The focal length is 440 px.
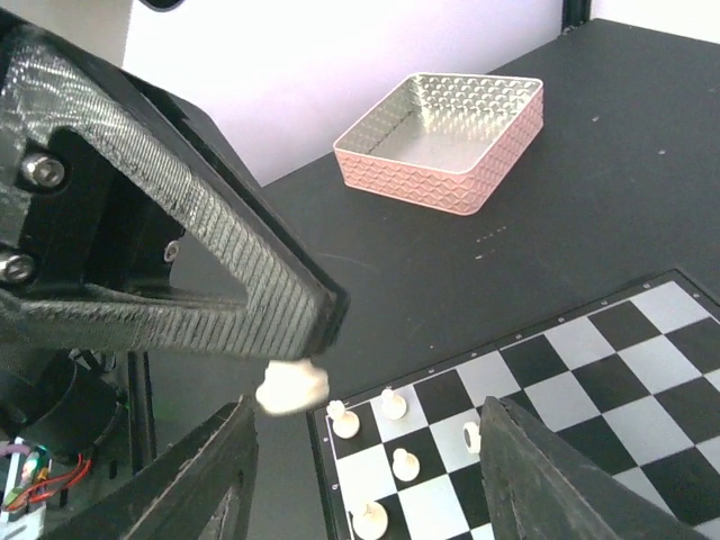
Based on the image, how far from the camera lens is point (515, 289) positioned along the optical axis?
0.35m

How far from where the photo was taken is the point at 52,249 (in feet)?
0.31

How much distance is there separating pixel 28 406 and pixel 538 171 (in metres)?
0.47

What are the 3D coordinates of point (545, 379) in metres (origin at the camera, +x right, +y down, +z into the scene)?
(0.120, 0.069, 0.278)

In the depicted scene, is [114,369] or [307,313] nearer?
[307,313]

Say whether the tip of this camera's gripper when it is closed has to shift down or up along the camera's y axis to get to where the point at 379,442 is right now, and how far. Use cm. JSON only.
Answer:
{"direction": "down", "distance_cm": 7.6}

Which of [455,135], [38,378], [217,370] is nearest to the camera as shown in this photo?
[38,378]

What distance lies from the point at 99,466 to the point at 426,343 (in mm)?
272

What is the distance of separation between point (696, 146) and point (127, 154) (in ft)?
1.58

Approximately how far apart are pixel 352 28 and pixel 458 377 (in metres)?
0.47

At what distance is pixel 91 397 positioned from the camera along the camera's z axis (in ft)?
1.11

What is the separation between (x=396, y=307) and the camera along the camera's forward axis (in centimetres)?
37.2

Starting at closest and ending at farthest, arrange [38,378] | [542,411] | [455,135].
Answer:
[542,411], [38,378], [455,135]

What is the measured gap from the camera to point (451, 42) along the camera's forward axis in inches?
24.76

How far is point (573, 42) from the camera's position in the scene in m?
0.60

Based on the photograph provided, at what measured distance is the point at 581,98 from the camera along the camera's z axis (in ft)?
1.65

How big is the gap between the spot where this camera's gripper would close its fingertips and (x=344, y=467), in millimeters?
203

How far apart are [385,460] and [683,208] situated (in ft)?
1.02

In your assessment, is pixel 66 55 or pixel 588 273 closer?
pixel 66 55

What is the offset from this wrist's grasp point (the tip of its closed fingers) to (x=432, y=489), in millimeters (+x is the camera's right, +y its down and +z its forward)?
(42, 93, 157)

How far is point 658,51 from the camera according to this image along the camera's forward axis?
0.52 meters

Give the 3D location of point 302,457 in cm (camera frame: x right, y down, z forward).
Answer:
(-3.7, 13.0, 30.7)

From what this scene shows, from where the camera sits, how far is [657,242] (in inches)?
13.41

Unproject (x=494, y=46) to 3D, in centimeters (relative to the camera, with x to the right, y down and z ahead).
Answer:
(21.0, -34.0, 66.1)

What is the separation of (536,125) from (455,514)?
15.54 inches

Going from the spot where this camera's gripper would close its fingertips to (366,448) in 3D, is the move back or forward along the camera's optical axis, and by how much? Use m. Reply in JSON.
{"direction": "forward", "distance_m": 0.186}
